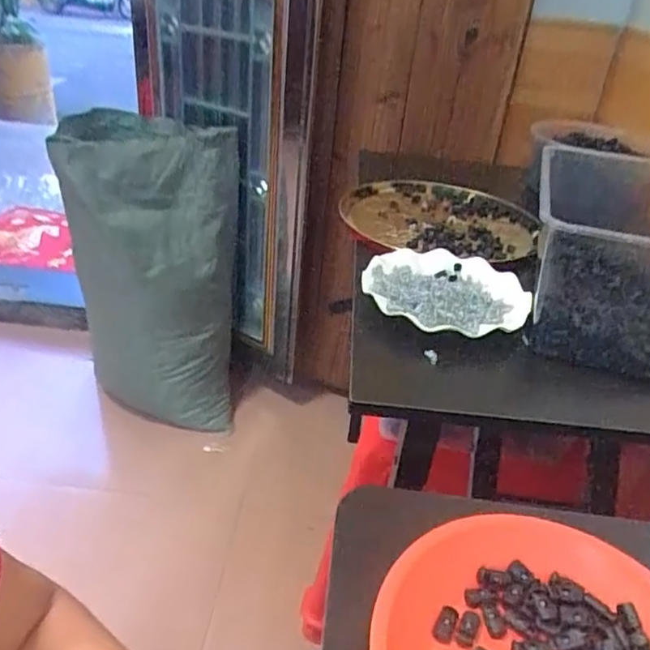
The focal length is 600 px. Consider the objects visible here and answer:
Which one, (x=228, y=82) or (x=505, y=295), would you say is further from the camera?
(x=228, y=82)

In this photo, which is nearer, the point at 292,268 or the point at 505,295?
the point at 505,295

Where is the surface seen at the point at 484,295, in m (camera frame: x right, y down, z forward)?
(0.184, -0.034, 0.696)

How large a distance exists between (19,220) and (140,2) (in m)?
1.37

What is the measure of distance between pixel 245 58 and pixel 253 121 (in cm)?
13.9

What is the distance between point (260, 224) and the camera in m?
1.48

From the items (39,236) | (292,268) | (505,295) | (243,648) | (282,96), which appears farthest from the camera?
(39,236)

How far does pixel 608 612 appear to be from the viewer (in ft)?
1.19

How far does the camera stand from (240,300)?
1663 mm

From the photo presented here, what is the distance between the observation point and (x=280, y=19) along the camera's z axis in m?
1.11

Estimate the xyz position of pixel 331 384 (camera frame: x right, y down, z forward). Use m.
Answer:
(0.019, 0.167, 1.684)

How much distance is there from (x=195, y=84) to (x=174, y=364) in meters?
0.65

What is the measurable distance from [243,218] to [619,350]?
1.07 m

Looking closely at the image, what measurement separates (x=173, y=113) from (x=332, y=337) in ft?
2.27

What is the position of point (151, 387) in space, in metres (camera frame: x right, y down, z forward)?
(-0.442, 0.160, 1.531)

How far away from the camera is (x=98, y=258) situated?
1.35 m

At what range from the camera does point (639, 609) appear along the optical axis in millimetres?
357

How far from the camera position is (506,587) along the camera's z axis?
0.37m

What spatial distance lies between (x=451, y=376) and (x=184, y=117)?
1095 mm

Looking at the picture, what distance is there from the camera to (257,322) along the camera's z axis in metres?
1.70

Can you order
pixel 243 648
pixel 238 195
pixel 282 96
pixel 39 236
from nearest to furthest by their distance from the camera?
pixel 243 648 < pixel 282 96 < pixel 238 195 < pixel 39 236

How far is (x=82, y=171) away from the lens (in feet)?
4.06

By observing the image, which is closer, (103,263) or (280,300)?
(103,263)
